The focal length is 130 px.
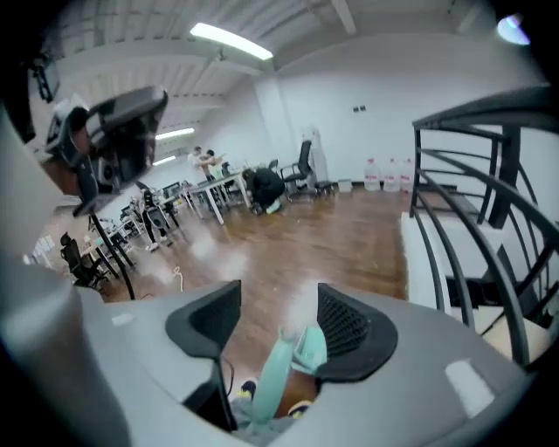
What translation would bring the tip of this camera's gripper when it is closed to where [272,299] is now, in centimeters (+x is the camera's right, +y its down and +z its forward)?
(-4.9, 47.3, 71.0)

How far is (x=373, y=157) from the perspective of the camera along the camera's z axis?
180.4 centimetres

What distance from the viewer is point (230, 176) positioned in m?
2.175

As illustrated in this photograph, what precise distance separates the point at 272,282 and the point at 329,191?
1897 millimetres

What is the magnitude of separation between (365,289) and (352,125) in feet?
7.733

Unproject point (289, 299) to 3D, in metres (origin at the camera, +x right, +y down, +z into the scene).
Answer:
(0.060, 0.507, 0.788)

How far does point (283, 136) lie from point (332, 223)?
77.91 inches

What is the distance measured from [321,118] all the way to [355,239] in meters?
2.159

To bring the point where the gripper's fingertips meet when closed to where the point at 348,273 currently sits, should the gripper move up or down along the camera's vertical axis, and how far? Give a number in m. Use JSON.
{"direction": "down", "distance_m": 0.309}

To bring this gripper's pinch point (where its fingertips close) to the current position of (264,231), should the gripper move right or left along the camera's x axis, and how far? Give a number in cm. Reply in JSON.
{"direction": "left", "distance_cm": 19.4}

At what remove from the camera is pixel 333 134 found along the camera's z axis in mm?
1972

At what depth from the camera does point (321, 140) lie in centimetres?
214.7

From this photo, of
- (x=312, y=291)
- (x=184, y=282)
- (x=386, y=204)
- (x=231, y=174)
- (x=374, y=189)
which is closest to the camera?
(x=312, y=291)

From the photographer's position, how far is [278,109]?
6.662 feet

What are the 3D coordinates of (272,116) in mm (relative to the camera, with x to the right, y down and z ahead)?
(-162, -2051, 2164)

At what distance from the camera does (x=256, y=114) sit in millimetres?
2483

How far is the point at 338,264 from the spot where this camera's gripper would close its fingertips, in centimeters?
95.6

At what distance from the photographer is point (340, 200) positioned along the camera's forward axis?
6.059 feet

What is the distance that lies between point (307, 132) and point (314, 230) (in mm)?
1768

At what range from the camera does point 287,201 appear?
7.671 ft

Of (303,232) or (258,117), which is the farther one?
(258,117)

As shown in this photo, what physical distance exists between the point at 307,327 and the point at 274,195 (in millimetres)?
1696

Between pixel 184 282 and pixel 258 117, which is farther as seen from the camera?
pixel 258 117

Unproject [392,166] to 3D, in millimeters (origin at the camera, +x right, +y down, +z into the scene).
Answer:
(1669, -824, 1523)

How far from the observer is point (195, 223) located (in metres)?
2.768

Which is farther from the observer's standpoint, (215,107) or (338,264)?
(215,107)

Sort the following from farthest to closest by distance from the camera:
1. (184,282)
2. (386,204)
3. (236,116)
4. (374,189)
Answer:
(236,116)
(374,189)
(386,204)
(184,282)
